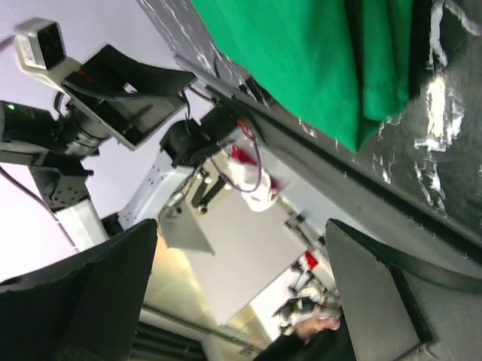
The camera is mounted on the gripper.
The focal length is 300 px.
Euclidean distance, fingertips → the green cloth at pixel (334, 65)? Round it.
Distance is 3in.
